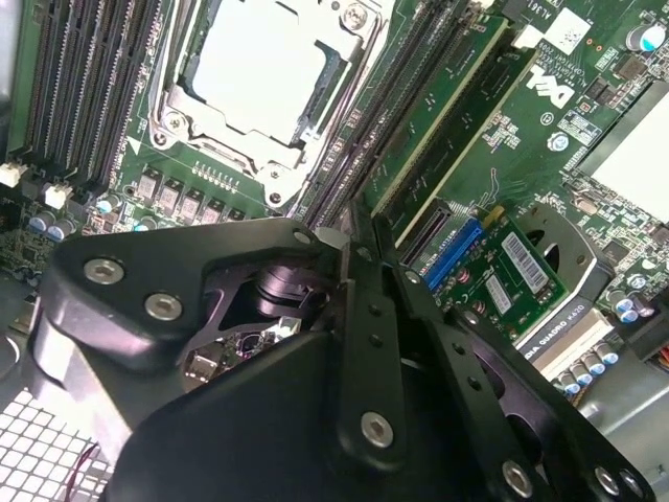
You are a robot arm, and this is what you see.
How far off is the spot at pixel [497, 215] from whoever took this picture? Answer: About 17.9 centimeters
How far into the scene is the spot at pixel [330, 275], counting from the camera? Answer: About 12.1 centimeters
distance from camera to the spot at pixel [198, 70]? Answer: About 16.0 centimeters
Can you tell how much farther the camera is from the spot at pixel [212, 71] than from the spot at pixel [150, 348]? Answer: About 9.2 centimeters
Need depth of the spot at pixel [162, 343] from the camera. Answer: About 6.7 centimeters
